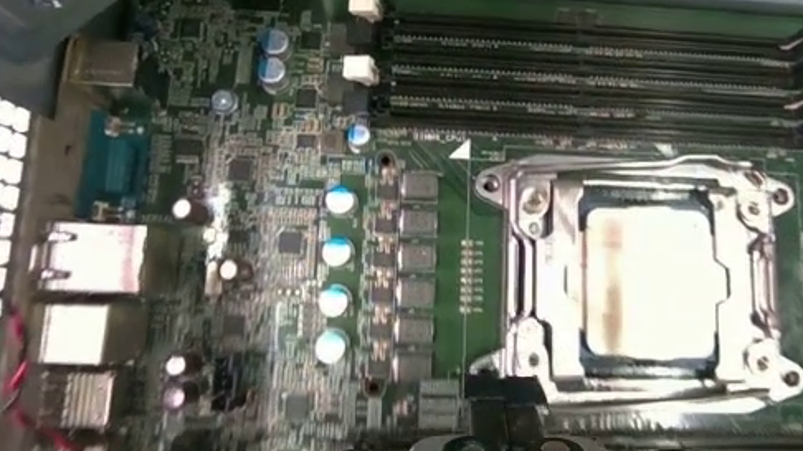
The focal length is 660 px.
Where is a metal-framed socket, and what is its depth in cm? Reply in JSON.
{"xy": [539, 294], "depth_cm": 19.3}
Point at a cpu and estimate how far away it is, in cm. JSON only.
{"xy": [650, 281], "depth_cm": 19.5}
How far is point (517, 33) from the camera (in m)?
0.212
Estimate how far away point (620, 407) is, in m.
0.193
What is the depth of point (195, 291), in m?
0.190
